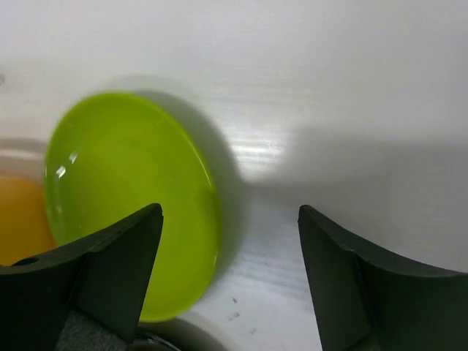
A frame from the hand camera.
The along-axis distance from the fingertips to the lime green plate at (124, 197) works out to three centimetres.
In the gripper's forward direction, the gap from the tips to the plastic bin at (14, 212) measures three centimetres.
